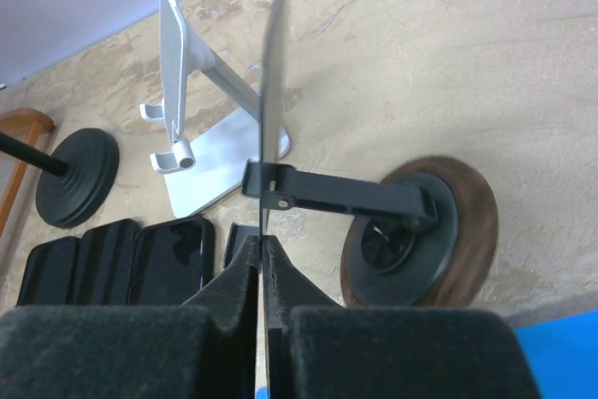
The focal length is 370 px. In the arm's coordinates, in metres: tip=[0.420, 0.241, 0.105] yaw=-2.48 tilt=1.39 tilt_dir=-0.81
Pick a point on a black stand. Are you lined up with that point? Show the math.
Black stand: at (80, 166)
Spot straight below the gripper: (339, 290)
Gap right in the image ~ -0.244 m
Gap up in the image ~ 0.147 m
Image right, in the arm's axes = (cos(yaw), sin(yaw)) = (cos(-2.48), sin(-2.48)) = (-0.789, -0.614)
Image up, in the arm's axes = (-sin(yaw), cos(yaw)) = (0.614, -0.789)
Move = gap right * image right + gap up * image up = -0.244 * (-0.789, -0.614) + 0.147 * (0.614, -0.789) = (0.283, 0.034) m
Goal = tip + move = (0.420, 0.241) + (0.283, 0.034) = (0.703, 0.275) m
Length of the move = sqrt(0.283**2 + 0.034**2) = 0.285 m
Lined up (within 0.02 m)? 0.285 >= 0.02, so no
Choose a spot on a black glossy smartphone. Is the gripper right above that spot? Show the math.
Black glossy smartphone: at (174, 243)
Spot straight below the gripper: (339, 290)
Gap right in the image ~ -0.121 m
Gap up in the image ~ 0.048 m
Image right, in the arm's axes = (cos(yaw), sin(yaw)) = (cos(-2.48), sin(-2.48)) = (-0.789, -0.614)
Image up, in the arm's axes = (-sin(yaw), cos(yaw)) = (0.614, -0.789)
Move = gap right * image right + gap up * image up = -0.121 * (-0.789, -0.614) + 0.048 * (0.614, -0.789) = (0.125, 0.036) m
Goal = tip + move = (0.420, 0.241) + (0.125, 0.036) = (0.545, 0.277) m
Length of the move = sqrt(0.125**2 + 0.036**2) = 0.130 m
Lined up (within 0.02 m)? 0.130 >= 0.02, so no
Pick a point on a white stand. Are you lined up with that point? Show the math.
White stand: at (216, 153)
Spot straight below the gripper: (339, 290)
Gap right in the image ~ -0.087 m
Gap up in the image ~ 0.118 m
Image right, in the arm's axes = (cos(yaw), sin(yaw)) = (cos(-2.48), sin(-2.48)) = (-0.789, -0.614)
Image up, in the arm's axes = (-sin(yaw), cos(yaw)) = (0.614, -0.789)
Move = gap right * image right + gap up * image up = -0.087 * (-0.789, -0.614) + 0.118 * (0.614, -0.789) = (0.141, -0.040) m
Goal = tip + move = (0.420, 0.241) + (0.141, -0.040) = (0.561, 0.201) m
Length of the move = sqrt(0.141**2 + (-0.040)**2) = 0.147 m
Lined up (within 0.02 m)? 0.147 >= 0.02, so no
